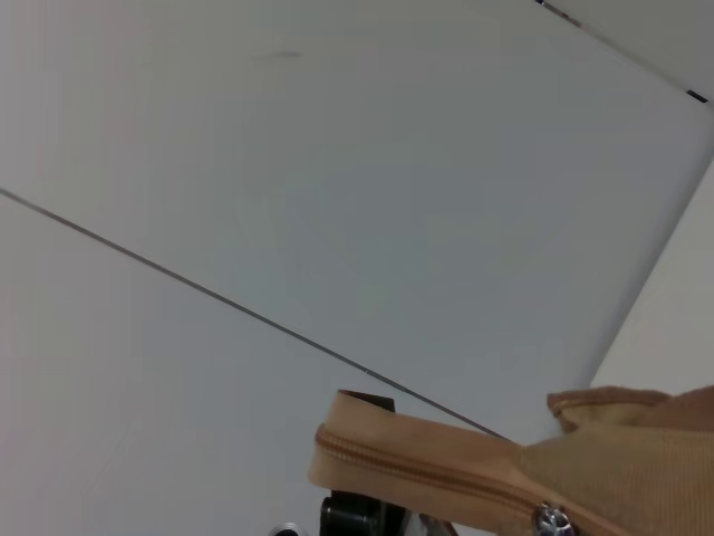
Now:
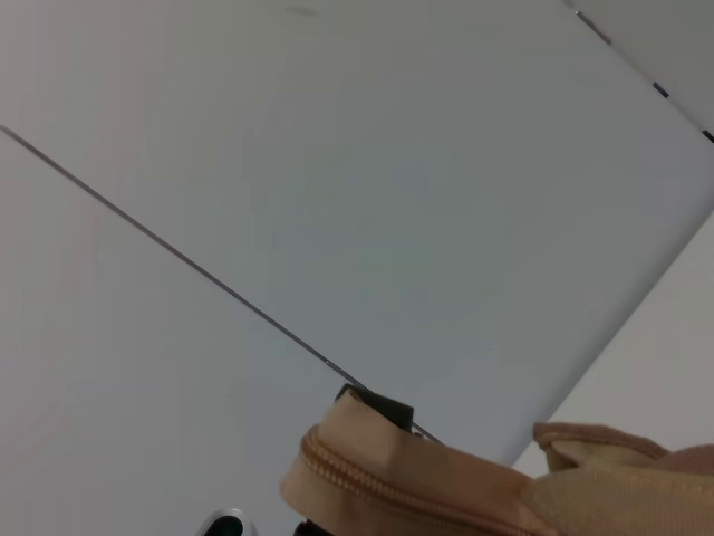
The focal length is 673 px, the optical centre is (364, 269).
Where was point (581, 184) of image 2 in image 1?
[578, 164]
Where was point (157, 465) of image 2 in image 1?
[227, 490]
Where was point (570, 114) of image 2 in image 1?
[556, 100]
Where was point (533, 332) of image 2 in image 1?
[557, 311]
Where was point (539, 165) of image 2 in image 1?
[534, 154]
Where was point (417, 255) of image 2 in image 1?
[434, 257]
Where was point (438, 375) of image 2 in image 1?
[473, 367]
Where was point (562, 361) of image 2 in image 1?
[590, 334]
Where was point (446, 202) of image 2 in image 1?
[452, 203]
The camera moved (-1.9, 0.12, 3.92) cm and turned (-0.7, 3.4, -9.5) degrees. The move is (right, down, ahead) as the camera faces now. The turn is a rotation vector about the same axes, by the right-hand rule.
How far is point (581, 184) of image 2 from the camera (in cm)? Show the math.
In image 1: (578, 164)
Lens distortion: small
Without the rotation = (578, 164) rotated by (0.7, -3.4, 9.5) degrees = (550, 190)
Parallax in x = 550 - 581 = -31 px
Pixels from centre = 550 - 364 = 186 px
Depth = (focal length * move right - pixels from centre * move ahead) / parallax = (673 * (-1.9) - 186 * 3.92) / (-31) = (-1278.7 - 729.12) / (-31) = -2007.82 / (-31) = 64.8 cm
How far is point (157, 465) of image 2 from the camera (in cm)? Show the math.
In image 1: (227, 490)
Lens distortion: small
Without the rotation = (227, 490) rotated by (0.7, -3.4, 9.5) degrees = (151, 455)
Parallax in y = 455 - 465 = -10 px
Pixels from centre = 455 - 269 = 186 px
Depth = (focal length * move down - pixels from centre * move ahead) / parallax = (673 * 0.12 - 186 * 3.92) / (-10) = (80.76 - 729.12) / (-10) = -648.36 / (-10) = 64.8 cm
